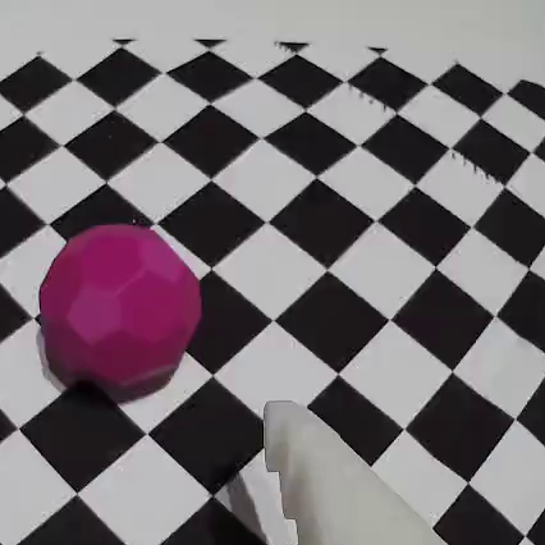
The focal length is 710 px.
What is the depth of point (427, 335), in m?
0.160
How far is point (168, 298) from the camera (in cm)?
13.4
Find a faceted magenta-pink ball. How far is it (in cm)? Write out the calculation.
Position in the image: (120, 303)
Edge pixels: (120, 225), (120, 390)
Apparent size = 390 - 225 = 165 px
Physical size ≈ 3.3 cm
Distance = focal length · physical size / apparent size = 710 · 3.3 / 165 = 14.2 cm
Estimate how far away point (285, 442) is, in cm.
10.3
